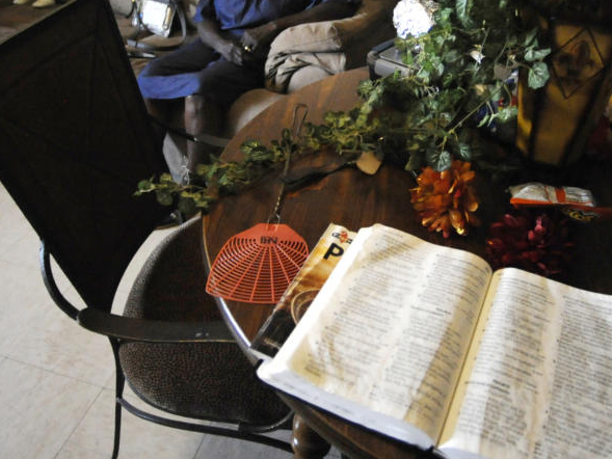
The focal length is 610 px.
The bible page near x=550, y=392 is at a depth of 58.8 cm.
